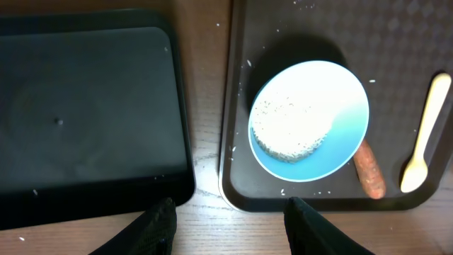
In the left-right direction, the pale yellow spoon at 415,172 is displaced from the claw by 25.4 cm right.
Ignoring sideways offset, the black tray at 92,166 is ahead of the fingertips along the gripper's pointing direction by 13.8 cm.
The TCP must translate sideways to align with the black tray at 92,166, by 15.1 cm left.
For the fingertips to be even with the pale yellow spoon at 415,172, the arm must advance 18.0 cm.
